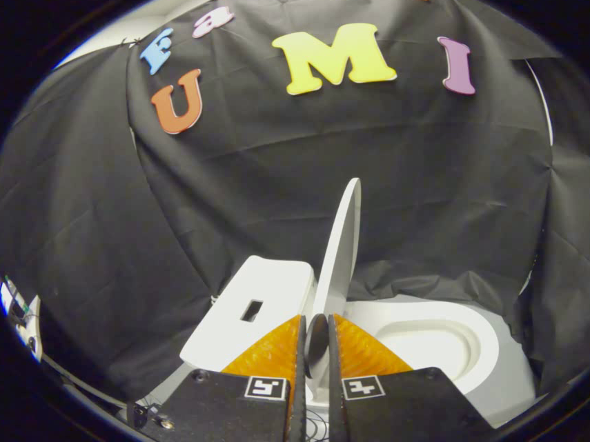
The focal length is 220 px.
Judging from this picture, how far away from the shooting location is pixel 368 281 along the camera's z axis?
118.0 centimetres

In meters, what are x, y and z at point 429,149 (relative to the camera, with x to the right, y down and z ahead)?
(0.517, -0.334, 0.714)

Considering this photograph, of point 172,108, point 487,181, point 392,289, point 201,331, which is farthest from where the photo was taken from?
point 392,289

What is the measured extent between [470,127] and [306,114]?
667mm

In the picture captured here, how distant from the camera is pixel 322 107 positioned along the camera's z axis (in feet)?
2.45

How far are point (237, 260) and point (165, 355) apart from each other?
0.85 metres

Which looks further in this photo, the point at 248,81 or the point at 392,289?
the point at 392,289

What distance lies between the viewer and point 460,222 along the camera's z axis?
0.83 m

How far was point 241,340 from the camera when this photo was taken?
337mm

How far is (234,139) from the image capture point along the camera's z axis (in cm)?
93.5

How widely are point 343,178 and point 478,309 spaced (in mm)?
1062

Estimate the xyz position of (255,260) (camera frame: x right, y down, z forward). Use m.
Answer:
(-0.108, 0.123, 0.590)

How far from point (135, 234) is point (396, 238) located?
4.416 feet

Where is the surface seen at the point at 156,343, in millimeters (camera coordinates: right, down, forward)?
(-840, 791, 898)

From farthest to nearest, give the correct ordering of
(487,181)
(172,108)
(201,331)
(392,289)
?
(392,289) → (172,108) → (487,181) → (201,331)

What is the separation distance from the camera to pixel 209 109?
34.36 inches

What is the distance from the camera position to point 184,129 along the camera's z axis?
95.0 cm

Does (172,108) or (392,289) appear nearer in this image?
(172,108)

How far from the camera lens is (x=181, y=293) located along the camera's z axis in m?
1.13

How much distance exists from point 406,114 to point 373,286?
1.05 metres

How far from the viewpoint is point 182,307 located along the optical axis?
1119 mm

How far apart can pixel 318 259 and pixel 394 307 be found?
28.11 inches

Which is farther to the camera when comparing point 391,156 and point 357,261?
point 357,261
